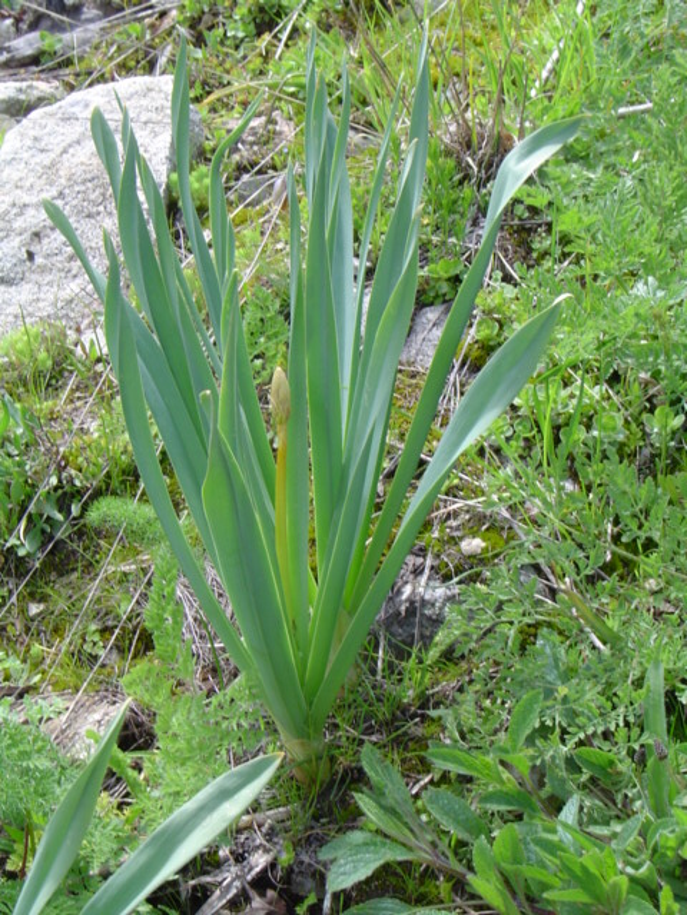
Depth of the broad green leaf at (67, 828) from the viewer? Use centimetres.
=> 69.7 centimetres
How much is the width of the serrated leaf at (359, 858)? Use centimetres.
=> 2.7 centimetres
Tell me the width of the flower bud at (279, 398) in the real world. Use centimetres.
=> 1.1 centimetres
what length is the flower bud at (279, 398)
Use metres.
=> 0.033 metres
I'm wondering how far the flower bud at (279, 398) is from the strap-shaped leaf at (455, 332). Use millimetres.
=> 110 millimetres
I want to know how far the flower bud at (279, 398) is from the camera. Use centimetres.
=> 80.8 centimetres
